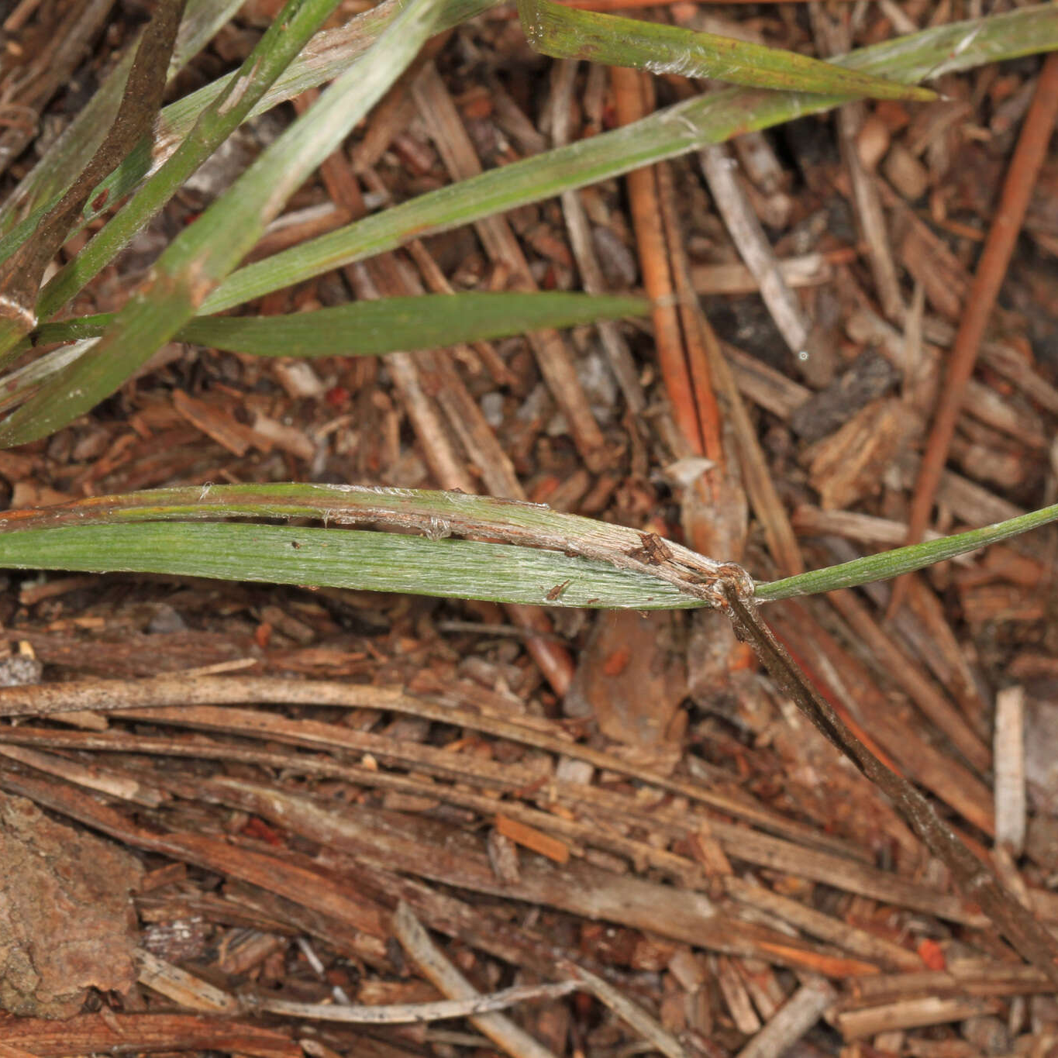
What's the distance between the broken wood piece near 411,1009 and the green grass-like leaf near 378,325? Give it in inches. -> 2.1 inches
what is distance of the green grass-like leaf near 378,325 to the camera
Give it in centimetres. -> 10.5 centimetres
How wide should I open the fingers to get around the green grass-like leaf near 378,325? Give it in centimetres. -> 0.4 centimetres
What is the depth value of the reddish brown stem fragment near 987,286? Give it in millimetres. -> 130 millimetres
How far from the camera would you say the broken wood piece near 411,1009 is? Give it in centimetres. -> 10.8 centimetres
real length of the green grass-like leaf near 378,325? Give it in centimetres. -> 4.7 centimetres
